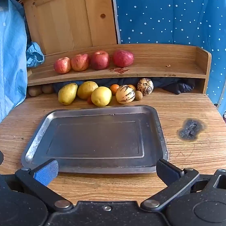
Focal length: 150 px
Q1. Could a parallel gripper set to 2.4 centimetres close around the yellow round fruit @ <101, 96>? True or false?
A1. False.

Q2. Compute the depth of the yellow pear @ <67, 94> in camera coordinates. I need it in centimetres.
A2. Roughly 43.6 centimetres.

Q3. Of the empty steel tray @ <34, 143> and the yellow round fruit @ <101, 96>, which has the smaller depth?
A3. The empty steel tray.

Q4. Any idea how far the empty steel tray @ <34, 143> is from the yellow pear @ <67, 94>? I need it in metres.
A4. Roughly 0.181 metres.

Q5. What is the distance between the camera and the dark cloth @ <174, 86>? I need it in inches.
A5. Roughly 17.0 inches.

